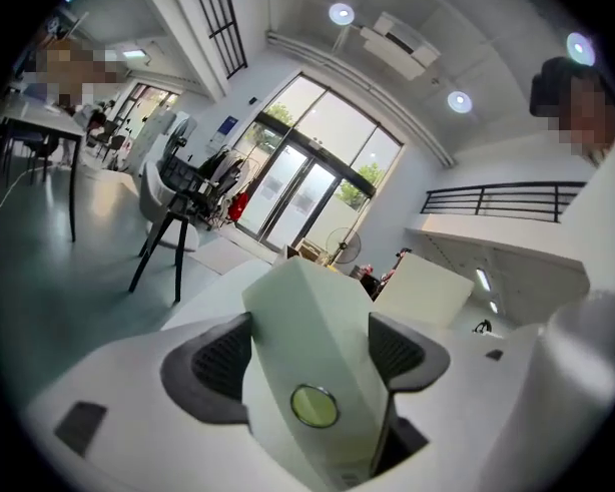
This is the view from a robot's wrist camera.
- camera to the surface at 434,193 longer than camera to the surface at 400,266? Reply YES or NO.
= YES
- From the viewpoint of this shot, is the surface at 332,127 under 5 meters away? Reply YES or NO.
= YES
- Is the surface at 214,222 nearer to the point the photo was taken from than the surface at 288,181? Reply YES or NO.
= YES
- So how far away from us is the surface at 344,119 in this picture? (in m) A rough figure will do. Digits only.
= 3.1
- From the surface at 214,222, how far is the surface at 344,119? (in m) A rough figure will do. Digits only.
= 3.9
